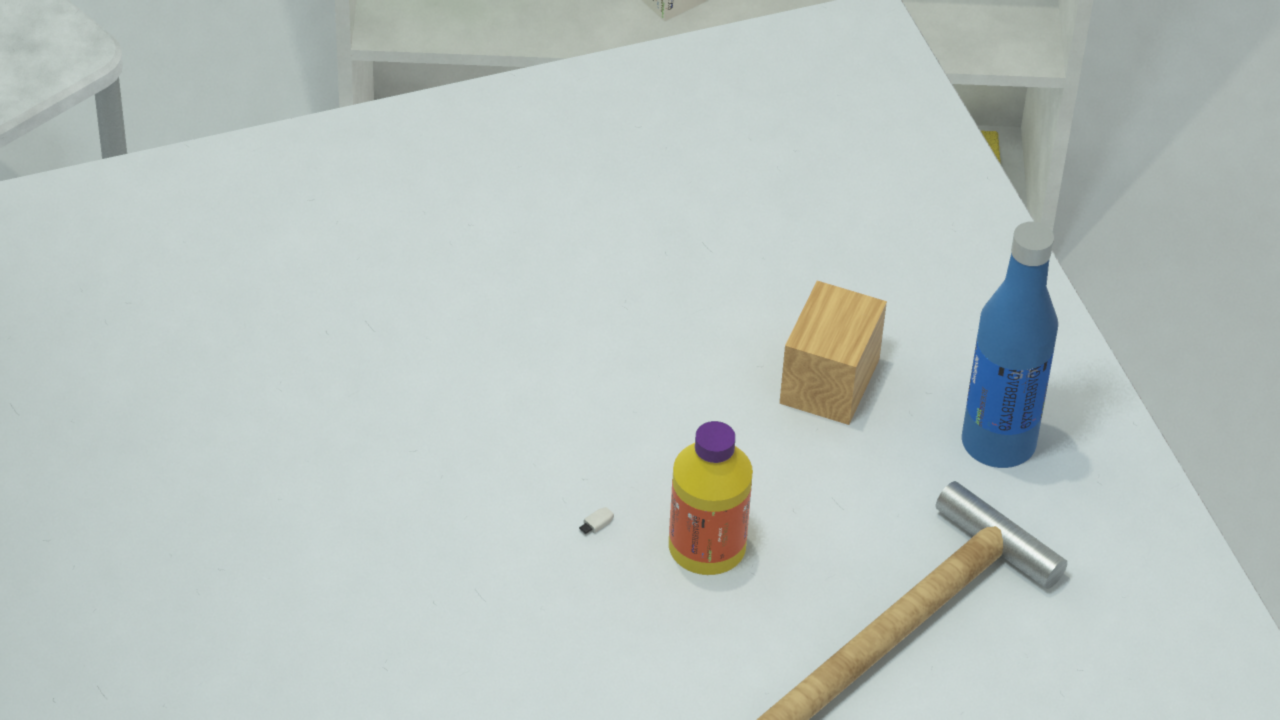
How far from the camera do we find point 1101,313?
4050mm

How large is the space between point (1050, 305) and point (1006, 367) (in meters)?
0.059

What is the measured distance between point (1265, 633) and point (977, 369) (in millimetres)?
296

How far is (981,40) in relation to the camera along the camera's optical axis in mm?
3876

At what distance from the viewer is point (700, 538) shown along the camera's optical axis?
2.568 metres

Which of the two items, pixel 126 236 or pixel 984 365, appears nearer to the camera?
pixel 984 365

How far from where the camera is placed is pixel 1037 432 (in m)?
2.674

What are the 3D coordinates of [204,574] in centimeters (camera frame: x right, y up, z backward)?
(-33.0, -16.3, -258.3)

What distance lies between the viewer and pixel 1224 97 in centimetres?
431.0

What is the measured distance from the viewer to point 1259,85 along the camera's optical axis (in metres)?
4.328

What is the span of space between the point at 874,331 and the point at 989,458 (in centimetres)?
13.5

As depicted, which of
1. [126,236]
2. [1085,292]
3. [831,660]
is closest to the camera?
[831,660]

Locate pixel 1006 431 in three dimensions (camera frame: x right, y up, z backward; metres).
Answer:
(0.285, -0.056, -2.649)

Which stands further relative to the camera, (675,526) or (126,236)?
(126,236)

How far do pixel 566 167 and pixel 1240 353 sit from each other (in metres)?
1.369

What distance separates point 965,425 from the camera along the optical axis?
8.797ft

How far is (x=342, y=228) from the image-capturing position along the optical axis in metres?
2.835

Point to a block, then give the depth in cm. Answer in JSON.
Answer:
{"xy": [832, 352], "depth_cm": 266.5}
